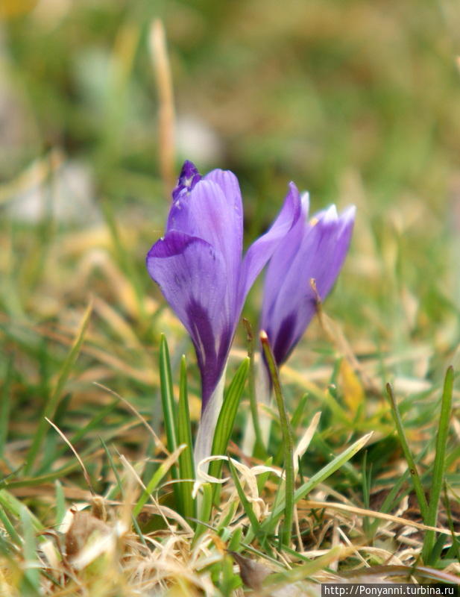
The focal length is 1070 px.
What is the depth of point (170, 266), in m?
0.315
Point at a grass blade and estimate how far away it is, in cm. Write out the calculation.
Location: (285, 442)
Endpoints: (263, 331), (288, 545)
Apparent size = √((288 - 263)² + (545 - 331)²) = 215 px
Actual size ≈ 6.5 cm
Depth = focal length × actual size / apparent size = 1070 × 6.5 / 215 = 32.3 cm
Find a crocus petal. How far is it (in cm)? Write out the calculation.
Location: (196, 298)
Endpoints: (175, 230), (217, 383)
Apparent size = √((217 - 175)² + (383 - 230)²) = 159 px
Actual size ≈ 4.7 cm
Depth = focal length × actual size / apparent size = 1070 × 4.7 / 159 = 31.6 cm
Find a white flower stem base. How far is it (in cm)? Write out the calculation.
Location: (208, 427)
Endpoints: (197, 480), (224, 369)
Apparent size = √((224 - 197)² + (480 - 369)²) = 114 px
Actual size ≈ 3.6 cm
Depth = focal length × actual size / apparent size = 1070 × 3.6 / 114 = 33.8 cm
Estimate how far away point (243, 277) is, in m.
0.327
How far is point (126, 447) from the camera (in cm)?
42.5
